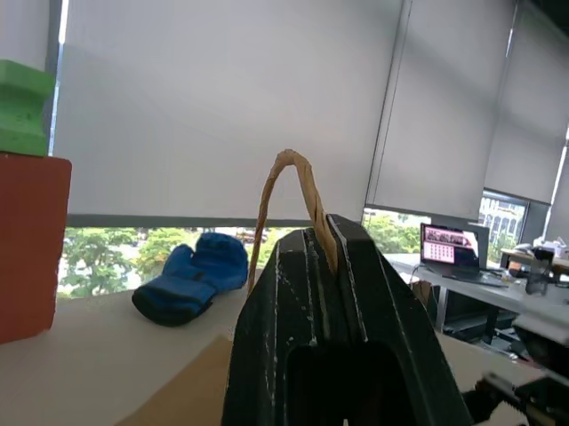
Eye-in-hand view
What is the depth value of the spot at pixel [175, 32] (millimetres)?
842 mm.
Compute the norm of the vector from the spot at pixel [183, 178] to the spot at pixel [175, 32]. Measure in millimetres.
354 mm.
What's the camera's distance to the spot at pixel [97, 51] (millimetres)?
723 mm.
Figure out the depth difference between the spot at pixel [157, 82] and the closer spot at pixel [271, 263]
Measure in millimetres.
750 mm.
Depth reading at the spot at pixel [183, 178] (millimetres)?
914 mm.
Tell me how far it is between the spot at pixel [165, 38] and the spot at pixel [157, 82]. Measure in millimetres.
109 mm.
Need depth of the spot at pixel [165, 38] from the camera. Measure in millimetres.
826 mm.
